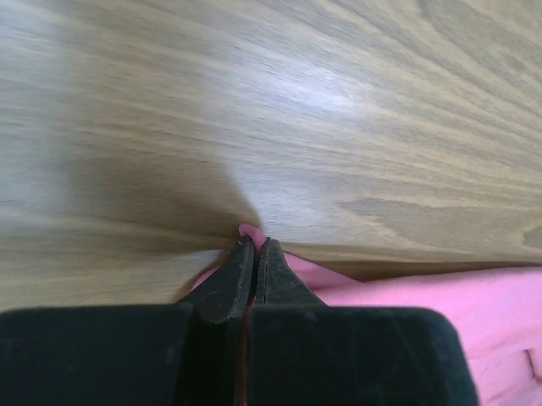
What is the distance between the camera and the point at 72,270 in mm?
128

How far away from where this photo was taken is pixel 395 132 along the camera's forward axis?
159 mm

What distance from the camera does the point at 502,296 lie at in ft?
0.886

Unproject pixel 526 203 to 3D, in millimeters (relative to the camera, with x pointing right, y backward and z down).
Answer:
(183, -237, -3)

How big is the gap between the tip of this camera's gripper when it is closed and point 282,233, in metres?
0.016

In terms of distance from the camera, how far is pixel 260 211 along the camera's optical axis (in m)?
0.149

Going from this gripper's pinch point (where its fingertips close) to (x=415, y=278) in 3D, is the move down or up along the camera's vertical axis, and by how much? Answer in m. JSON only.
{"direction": "down", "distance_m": 0.031}

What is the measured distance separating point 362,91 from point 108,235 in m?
0.119

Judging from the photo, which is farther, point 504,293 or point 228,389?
point 504,293

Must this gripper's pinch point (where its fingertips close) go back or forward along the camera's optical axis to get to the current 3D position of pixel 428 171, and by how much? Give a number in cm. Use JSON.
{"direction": "forward", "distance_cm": 3.1}

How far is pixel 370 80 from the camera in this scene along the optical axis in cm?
14.0

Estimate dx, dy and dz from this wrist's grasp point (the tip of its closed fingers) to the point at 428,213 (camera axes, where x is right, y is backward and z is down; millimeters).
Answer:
(99, -49, -13)

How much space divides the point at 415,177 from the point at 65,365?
0.589 ft

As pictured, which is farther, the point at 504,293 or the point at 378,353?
the point at 504,293

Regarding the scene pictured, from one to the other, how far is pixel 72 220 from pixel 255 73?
0.085 m

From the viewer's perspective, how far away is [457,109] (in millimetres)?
168

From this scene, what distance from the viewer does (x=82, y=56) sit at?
0.320 ft

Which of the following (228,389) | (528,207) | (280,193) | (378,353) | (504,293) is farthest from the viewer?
(504,293)

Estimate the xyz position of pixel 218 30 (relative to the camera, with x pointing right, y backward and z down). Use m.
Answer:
(-0.018, -0.109, -0.059)

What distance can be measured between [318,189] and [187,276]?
2.85 inches

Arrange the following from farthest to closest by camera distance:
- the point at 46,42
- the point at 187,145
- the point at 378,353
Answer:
the point at 187,145
the point at 46,42
the point at 378,353

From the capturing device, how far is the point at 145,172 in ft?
0.397

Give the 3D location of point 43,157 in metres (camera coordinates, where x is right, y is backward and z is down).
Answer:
(-0.074, -0.106, -0.016)

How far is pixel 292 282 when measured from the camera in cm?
9.2

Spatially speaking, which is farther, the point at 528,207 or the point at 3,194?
the point at 528,207

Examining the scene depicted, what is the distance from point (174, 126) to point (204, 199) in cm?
3.2
